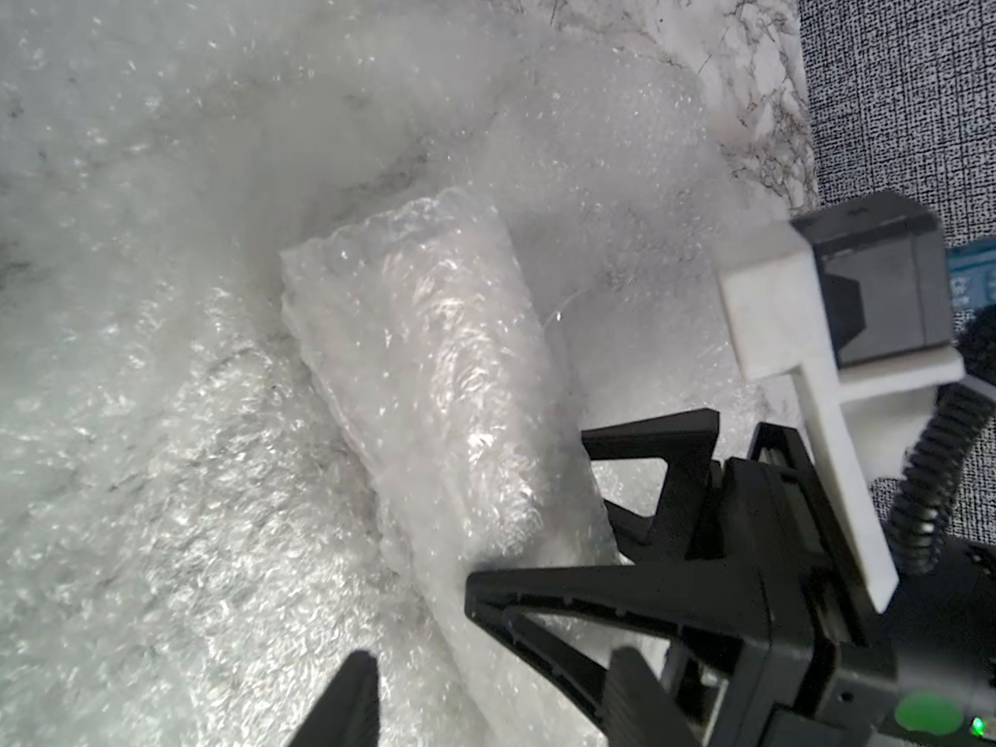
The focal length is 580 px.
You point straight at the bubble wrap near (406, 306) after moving 2.2 centimeters to the left and 2.5 centimeters up.
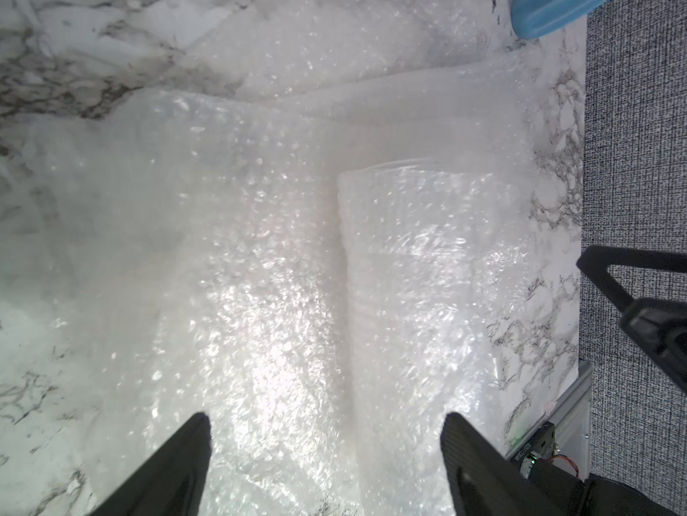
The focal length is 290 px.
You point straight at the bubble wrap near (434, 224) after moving 6.5 centimeters to the right and 3.1 centimeters up.
